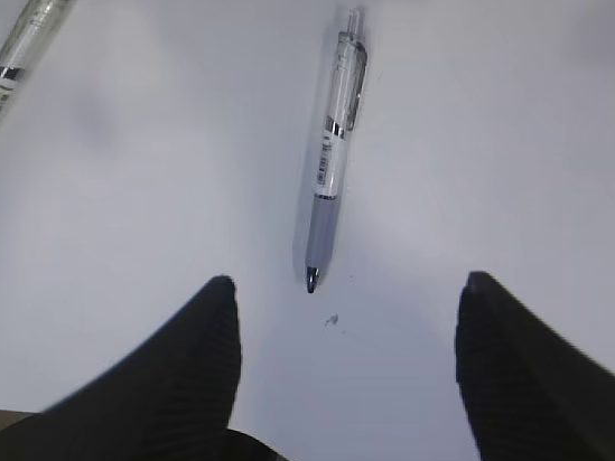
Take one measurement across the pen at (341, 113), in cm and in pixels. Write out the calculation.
Actual span ≈ 14.9 cm
Opposite edges: (312, 292), (359, 9)
Span in the image = sqrt((359 - 312)^2 + (292 - 9)^2) = 287 px
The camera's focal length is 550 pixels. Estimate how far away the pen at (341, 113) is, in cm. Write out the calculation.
Depth = focal length * actual span / span in the image = 550 * 14.9 / 287 = 28.6 cm
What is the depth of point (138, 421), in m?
0.07
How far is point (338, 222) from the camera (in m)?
0.30
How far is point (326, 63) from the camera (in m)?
0.28
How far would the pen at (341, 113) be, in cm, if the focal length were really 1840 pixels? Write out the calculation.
Depth = focal length * actual span / span in the image = 1840 * 14.9 / 287 = 95.5 cm
